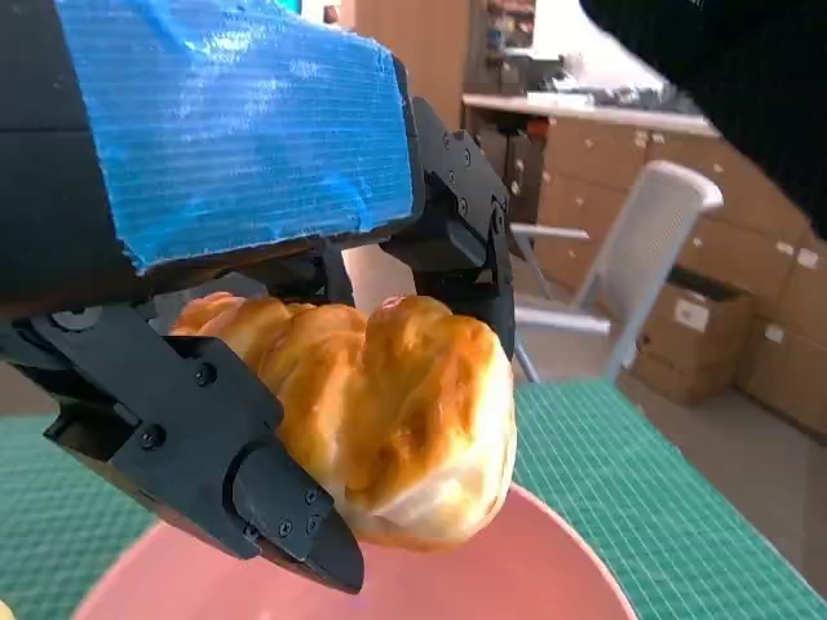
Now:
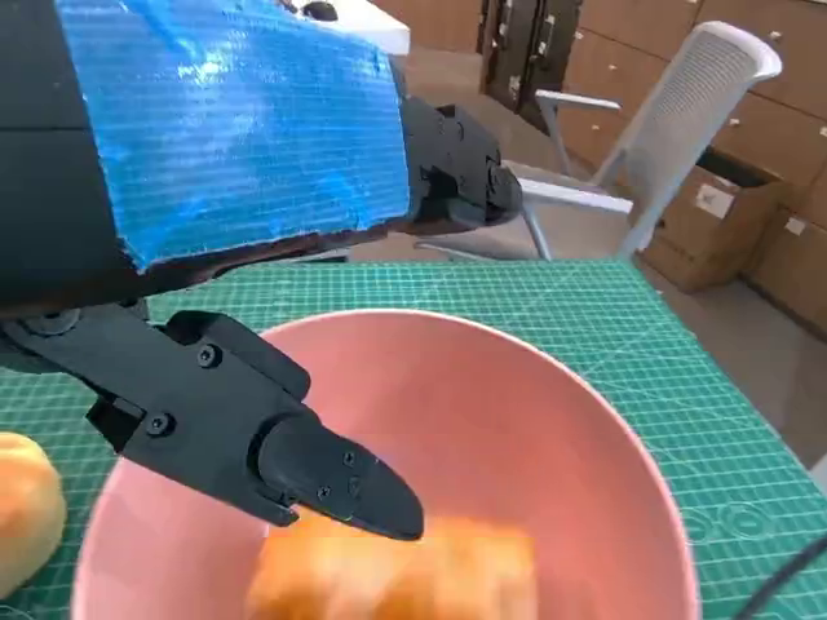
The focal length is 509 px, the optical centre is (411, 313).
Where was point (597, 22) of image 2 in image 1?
[561, 165]
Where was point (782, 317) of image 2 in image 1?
[782, 425]
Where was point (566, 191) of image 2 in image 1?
[546, 315]
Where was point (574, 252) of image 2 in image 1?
[561, 372]
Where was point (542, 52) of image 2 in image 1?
[515, 192]
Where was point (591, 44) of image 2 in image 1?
[558, 183]
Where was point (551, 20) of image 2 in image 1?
[520, 164]
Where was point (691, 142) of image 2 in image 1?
[658, 264]
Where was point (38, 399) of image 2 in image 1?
[12, 554]
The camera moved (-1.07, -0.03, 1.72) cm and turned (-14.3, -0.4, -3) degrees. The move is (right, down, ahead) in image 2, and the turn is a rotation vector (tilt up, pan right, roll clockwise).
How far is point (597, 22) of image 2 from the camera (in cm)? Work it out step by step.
Same point in image 1: (561, 165)
Lens distortion: small
With the camera's turn undone = (561, 165) rotated by (14.3, 0.4, 3) degrees = (594, 22)
Parallax in x = 594 - 597 = -3 px, too small to triangulate
Estimated depth ≈ 222.8 cm
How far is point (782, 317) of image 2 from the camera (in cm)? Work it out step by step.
Same point in image 1: (782, 425)
Lens distortion: small
With the camera's turn undone = (782, 425) rotated by (14.3, 0.4, 3) degrees = (774, 315)
Parallax in x = 774 - 782 = -8 px, too small to triangulate
Estimated depth ≈ 164.3 cm
